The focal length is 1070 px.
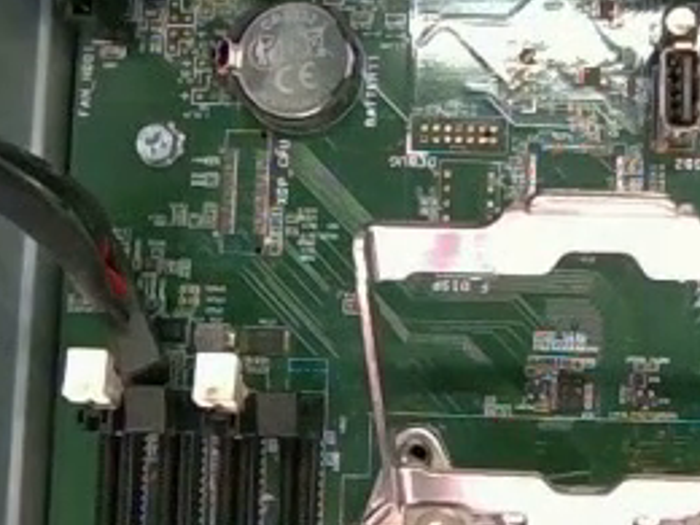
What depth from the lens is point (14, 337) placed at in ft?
0.610

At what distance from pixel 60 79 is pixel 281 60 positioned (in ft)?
0.129

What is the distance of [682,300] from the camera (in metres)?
0.175

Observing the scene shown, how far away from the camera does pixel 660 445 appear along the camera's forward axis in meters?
0.173

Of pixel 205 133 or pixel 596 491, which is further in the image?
pixel 205 133

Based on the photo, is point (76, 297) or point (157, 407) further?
point (76, 297)

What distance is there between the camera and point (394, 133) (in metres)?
0.187

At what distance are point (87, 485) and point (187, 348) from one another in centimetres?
2.8

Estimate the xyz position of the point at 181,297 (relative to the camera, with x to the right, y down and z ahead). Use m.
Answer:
(-0.028, 0.006, 0.191)

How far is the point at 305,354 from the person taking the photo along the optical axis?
0.186m

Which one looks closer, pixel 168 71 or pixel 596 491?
pixel 596 491

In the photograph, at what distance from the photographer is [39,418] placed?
0.623ft

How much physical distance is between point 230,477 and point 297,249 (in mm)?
40

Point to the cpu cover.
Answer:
[604, 259]

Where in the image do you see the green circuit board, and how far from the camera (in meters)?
(485,60), 0.185 meters

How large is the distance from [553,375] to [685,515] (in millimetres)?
32

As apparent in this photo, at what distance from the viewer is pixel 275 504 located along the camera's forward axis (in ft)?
0.596

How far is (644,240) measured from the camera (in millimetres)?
124

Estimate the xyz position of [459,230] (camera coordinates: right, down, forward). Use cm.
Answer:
(1.3, -0.4, 13.0)
